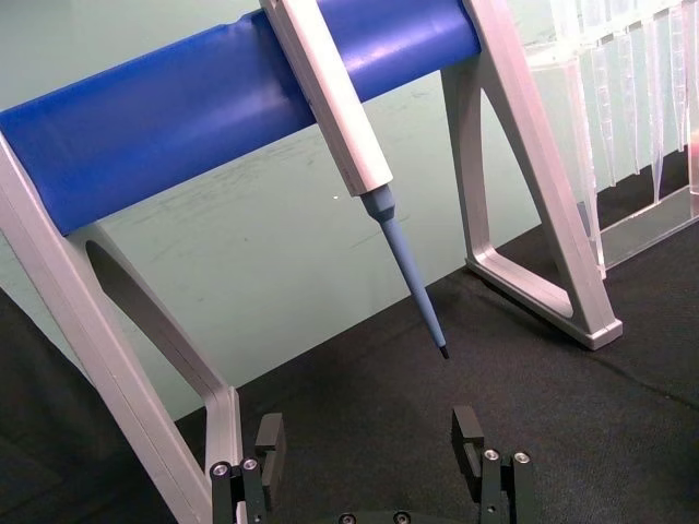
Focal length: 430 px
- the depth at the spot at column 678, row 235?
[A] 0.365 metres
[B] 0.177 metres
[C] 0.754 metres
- A
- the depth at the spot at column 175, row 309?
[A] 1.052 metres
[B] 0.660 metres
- B
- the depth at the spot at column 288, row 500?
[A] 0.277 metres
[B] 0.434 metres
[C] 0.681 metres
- A
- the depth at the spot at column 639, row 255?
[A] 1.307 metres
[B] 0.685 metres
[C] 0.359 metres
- C
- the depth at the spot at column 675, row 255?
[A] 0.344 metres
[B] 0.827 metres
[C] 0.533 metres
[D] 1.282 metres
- A
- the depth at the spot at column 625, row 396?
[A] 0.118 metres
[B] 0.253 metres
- B
